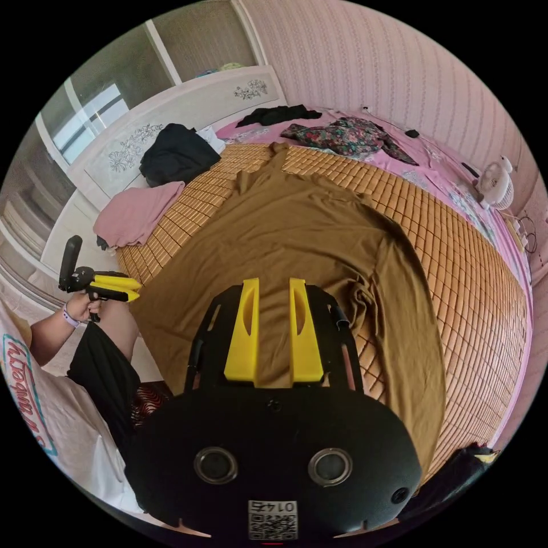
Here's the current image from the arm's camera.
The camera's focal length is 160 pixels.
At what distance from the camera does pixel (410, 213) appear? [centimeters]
34.9 centimeters

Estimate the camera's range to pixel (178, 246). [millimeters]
455 millimeters

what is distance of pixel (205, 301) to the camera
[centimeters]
34.5 centimeters

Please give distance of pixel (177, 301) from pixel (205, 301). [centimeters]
9.1 centimeters

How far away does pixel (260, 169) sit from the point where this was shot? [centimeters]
51.5 centimeters

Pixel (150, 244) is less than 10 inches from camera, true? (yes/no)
no

